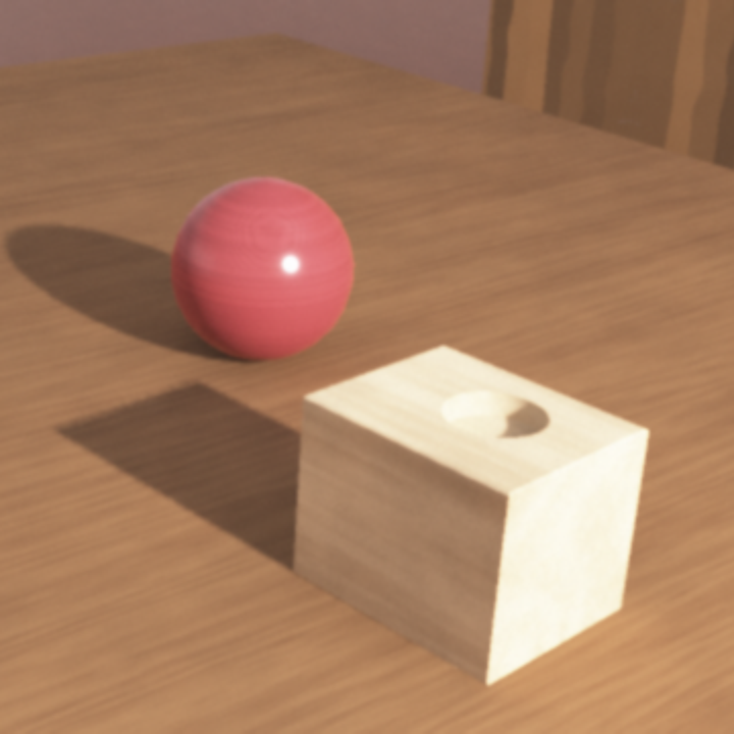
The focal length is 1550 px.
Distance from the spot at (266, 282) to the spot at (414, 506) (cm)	13
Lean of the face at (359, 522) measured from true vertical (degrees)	0
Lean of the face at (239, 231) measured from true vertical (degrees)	42
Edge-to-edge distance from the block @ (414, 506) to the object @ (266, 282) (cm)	8
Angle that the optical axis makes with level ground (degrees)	24
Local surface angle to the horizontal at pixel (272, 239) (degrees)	51
